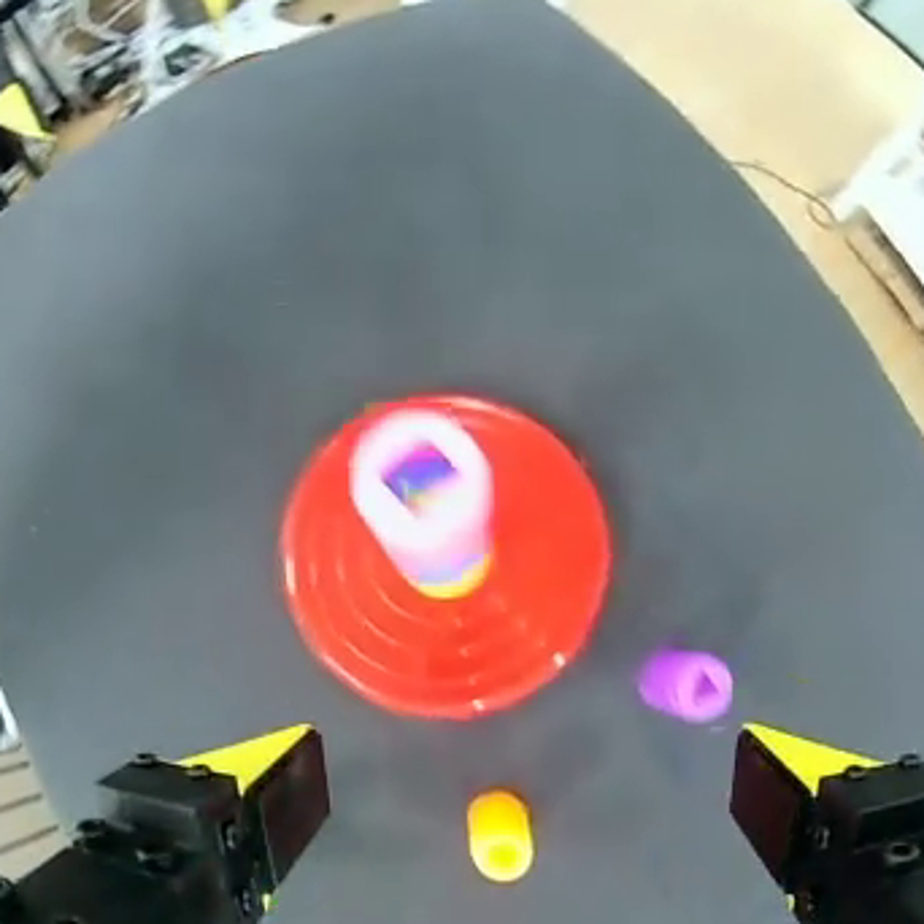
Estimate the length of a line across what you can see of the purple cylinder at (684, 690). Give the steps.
Actual size ≈ 3.3 cm
Edges: (684, 652), (684, 720)
Size in pixels = 720 - 652 = 68 px
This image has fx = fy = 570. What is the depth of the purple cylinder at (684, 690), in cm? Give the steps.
Depth = focal length * actual size / size in pixels = 570 * 3.3 / 68 = 27.7 cm
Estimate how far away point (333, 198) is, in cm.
33.2
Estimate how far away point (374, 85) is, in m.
0.354
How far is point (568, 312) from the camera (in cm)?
33.8
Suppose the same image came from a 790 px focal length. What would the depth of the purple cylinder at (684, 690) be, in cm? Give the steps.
Depth = focal length * actual size / size in pixels = 790 * 3.3 / 68 = 38.3 cm
